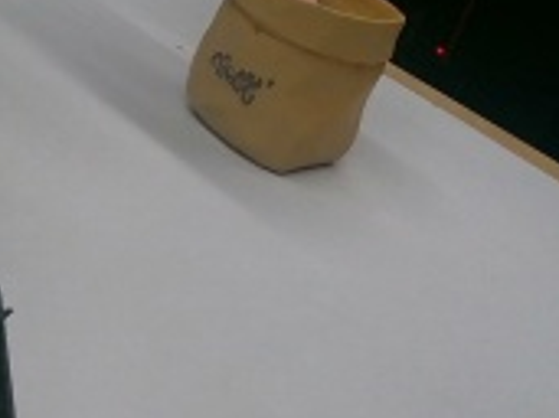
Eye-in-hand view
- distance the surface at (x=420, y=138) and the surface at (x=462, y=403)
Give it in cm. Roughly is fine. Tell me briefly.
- It comes to 22 cm.
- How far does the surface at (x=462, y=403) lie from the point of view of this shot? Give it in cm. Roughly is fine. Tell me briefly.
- Maybe 23 cm.
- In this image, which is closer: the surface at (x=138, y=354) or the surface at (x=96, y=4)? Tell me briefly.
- That would be the surface at (x=138, y=354).
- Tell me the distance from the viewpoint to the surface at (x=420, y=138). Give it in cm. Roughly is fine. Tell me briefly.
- About 43 cm.
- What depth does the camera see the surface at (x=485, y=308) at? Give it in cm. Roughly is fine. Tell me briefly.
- 29 cm from the camera.
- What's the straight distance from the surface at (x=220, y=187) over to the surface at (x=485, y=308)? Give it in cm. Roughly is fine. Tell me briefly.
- roughly 12 cm
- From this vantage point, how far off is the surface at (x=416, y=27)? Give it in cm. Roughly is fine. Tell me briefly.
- 197 cm, roughly.
